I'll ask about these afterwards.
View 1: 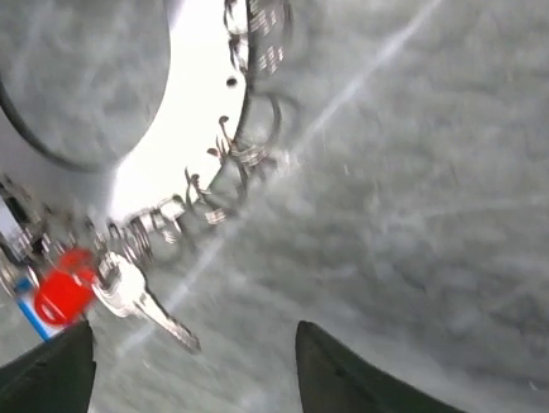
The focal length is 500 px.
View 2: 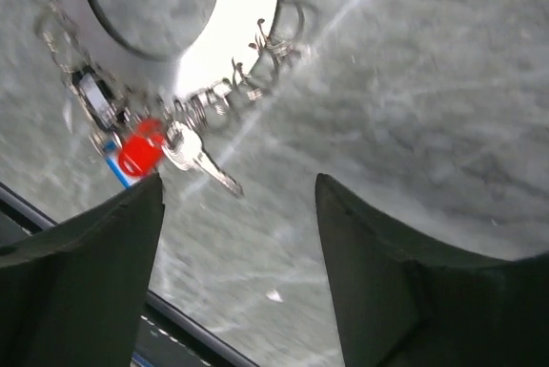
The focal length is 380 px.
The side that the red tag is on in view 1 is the left.
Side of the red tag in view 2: left.
